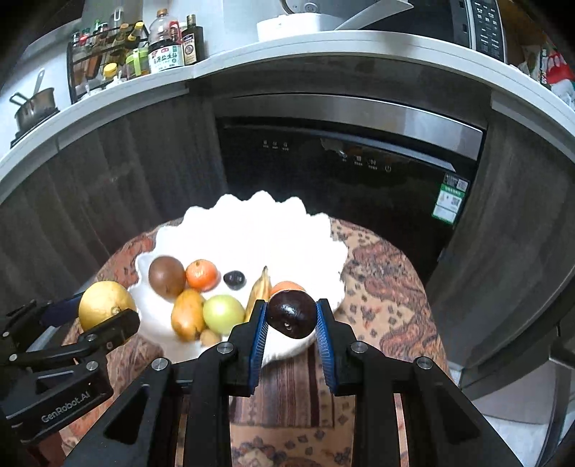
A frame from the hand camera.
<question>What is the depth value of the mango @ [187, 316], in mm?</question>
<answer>228 millimeters</answer>
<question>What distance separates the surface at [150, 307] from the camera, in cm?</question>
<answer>24.0 centimeters</answer>
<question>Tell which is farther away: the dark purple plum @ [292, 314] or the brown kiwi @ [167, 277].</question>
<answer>the brown kiwi</answer>
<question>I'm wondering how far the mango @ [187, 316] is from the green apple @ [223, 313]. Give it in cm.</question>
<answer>4.7 centimeters</answer>
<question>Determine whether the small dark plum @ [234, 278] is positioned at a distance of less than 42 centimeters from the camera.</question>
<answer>yes</answer>
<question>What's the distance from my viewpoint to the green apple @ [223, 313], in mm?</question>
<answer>225 millimeters</answer>
